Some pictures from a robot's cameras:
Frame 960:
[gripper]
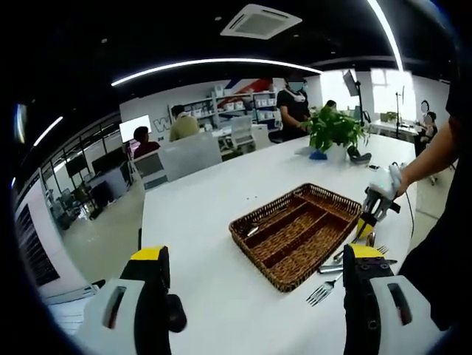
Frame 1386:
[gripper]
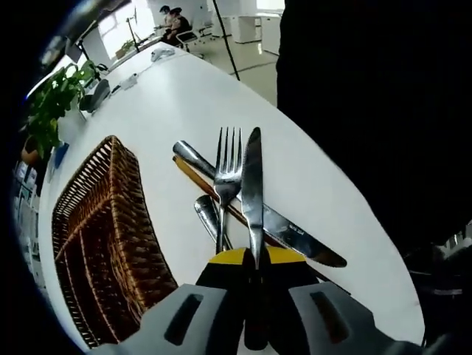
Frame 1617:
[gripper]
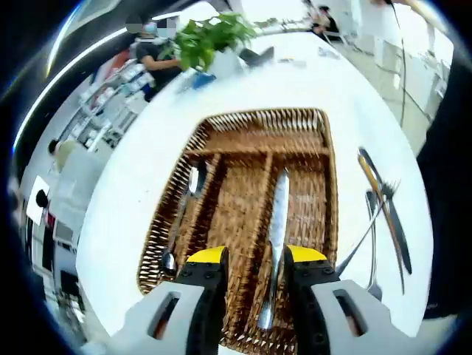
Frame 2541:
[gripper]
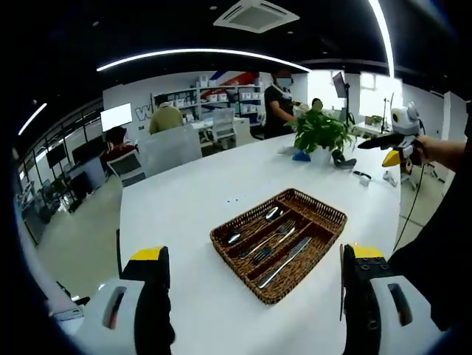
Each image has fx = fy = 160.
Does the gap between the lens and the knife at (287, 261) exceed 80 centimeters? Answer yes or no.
no

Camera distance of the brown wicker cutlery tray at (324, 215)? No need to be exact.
48 centimeters

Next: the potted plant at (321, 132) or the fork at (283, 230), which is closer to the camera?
the fork

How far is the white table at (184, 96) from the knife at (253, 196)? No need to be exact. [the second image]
22 centimeters

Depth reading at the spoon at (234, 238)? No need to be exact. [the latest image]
43 centimeters

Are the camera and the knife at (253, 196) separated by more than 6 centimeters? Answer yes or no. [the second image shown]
yes

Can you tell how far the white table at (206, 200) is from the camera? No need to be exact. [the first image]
66 centimeters

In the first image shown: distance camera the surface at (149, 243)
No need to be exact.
42 centimeters

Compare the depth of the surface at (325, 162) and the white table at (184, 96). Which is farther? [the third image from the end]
the white table at (184, 96)

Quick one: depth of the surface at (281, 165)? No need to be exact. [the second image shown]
15 centimeters

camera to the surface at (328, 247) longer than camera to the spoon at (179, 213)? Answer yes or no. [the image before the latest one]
no

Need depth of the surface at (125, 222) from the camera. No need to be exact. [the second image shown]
10 centimeters

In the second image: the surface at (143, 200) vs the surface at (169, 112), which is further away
the surface at (169, 112)

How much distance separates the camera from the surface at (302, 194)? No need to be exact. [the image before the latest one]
21 centimeters

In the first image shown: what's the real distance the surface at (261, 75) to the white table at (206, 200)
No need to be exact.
532 centimeters

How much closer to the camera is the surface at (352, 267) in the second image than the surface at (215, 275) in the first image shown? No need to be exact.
22 centimeters

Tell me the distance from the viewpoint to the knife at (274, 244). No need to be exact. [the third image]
18 centimeters

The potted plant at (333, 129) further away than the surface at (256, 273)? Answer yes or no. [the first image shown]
yes

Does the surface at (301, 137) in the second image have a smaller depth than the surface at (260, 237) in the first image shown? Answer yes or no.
yes

